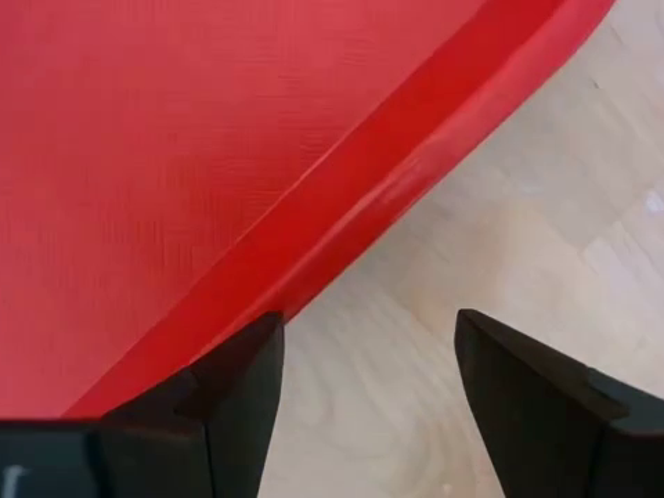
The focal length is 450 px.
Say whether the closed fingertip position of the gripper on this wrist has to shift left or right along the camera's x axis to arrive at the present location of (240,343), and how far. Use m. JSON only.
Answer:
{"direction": "left", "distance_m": 0.026}

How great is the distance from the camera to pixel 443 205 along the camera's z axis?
131 millimetres

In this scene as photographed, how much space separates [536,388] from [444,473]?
3.77 inches

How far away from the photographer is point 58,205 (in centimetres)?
12.6

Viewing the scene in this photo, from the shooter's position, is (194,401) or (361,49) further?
(361,49)

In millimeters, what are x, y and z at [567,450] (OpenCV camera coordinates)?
(34, 29, 64)

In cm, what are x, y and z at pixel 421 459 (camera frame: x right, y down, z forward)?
(3.0, 7.1, 14.9)

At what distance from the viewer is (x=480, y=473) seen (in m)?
0.15

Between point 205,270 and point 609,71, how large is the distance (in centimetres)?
12.8

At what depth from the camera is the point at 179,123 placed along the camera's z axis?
0.403 feet

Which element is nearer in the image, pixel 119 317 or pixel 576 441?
pixel 576 441

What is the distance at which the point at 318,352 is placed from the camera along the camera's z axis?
139mm

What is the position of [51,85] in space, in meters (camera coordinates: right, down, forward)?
(-0.077, -0.045, 0.120)

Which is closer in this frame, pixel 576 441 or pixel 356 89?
pixel 576 441

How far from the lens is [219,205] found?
12.7 centimetres

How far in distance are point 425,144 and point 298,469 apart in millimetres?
113

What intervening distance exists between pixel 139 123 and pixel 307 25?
54 mm

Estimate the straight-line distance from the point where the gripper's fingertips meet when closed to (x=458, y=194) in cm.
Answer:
4.9

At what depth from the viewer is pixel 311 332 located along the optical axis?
13.8cm

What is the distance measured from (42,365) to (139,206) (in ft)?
0.19

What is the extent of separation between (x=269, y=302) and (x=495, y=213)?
0.07m

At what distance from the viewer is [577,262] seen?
13.6 centimetres

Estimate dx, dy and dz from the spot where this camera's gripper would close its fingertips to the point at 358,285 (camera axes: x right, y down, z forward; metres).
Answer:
(-0.001, -0.008, 0.026)

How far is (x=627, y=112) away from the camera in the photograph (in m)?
0.13

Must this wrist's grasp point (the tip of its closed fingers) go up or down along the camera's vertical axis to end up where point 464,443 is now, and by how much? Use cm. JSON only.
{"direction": "down", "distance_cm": 4.6}
